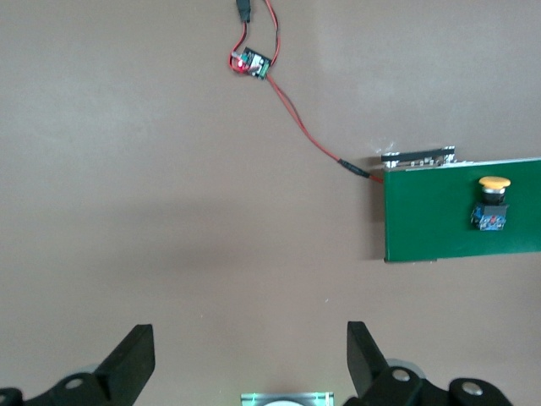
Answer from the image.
point (458, 22) depth:
515 millimeters.
camera range to point (303, 151):
573 millimeters.
point (352, 345) camera range:
138 millimeters.
camera-nearest of point (51, 305) and point (457, 84):
Point (457, 84).
